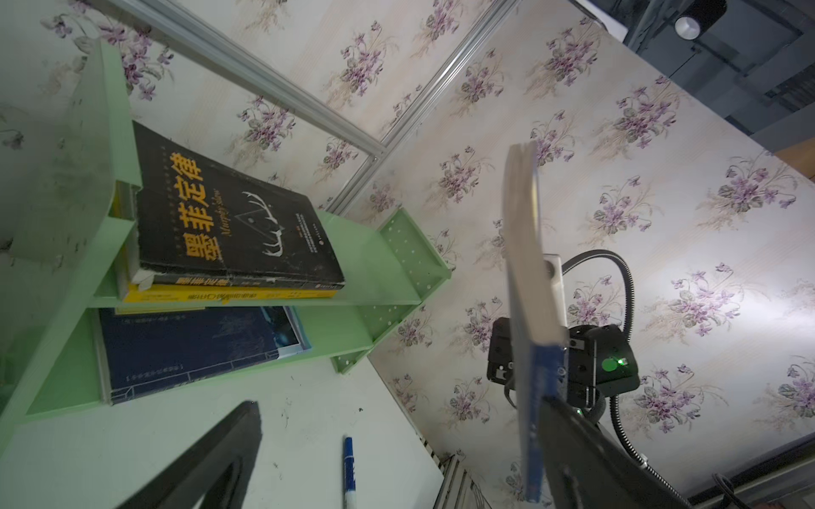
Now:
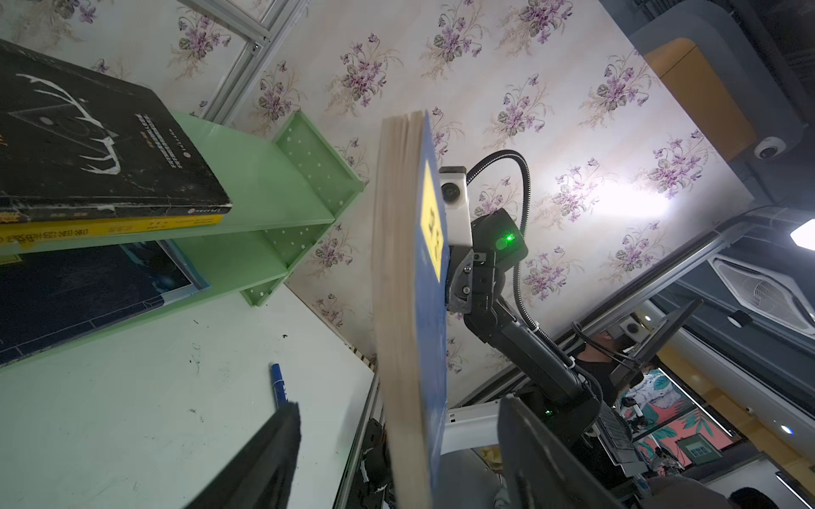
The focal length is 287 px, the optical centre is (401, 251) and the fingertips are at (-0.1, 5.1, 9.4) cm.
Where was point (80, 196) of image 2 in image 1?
[259, 271]
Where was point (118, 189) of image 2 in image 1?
[279, 267]
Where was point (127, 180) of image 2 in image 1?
[285, 261]
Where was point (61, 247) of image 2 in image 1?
[238, 304]
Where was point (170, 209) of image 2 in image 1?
[305, 283]
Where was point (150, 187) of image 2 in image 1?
[296, 266]
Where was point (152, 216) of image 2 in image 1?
[293, 288]
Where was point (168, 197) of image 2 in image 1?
[306, 275]
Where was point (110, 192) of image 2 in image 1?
[274, 269]
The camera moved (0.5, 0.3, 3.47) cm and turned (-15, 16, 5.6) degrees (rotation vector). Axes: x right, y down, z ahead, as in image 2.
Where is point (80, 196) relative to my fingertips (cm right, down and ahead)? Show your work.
Match in image 1: (259, 271)
Lens distortion: small
With the camera's turn undone = (259, 271) rotated by (15, -16, -5.6) degrees = (136, 213)
Shift in x = 136 - 80 = 56 px
Pixels from centre = 136 - 401 = -265 px
Depth = (focal length * move right - pixels from centre * move ahead) / shift = (287 * 0.5 - (-265) * 3.47) / 56 = (143.5 - (-919.55)) / 56 = 1063.05 / 56 = 19.0 cm
Right of the camera: about -21.4 cm
Down from the camera: about -3.4 cm
Offset = (right, down, depth) - fingertips = (-21.4, -3.4, 19.0) - (-0.1, 5.1, 9.4) = (-21.3, -8.5, 9.6) cm
Would closing now pinch that exact spot? no
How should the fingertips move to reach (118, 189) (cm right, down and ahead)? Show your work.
Match in image 1: (279, 267)
Lens distortion: small
With the camera's turn undone = (279, 267) rotated by (15, -16, -5.6) degrees = (164, 205)
Shift in x = 164 - 118 = 46 px
Pixels from centre = 164 - 401 = -237 px
Depth = (focal length * move right - pixels from centre * move ahead) / shift = (287 * 0.5 - (-237) * 3.47) / 46 = (143.5 - (-822.39)) / 46 = 965.89 / 46 = 21.0 cm
Right of the camera: about -20.8 cm
Down from the camera: about -4.2 cm
Offset = (right, down, depth) - fingertips = (-20.8, -4.2, 21.0) - (-0.1, 5.1, 9.4) = (-20.7, -9.3, 11.6) cm
Would closing now pinch that exact spot? no
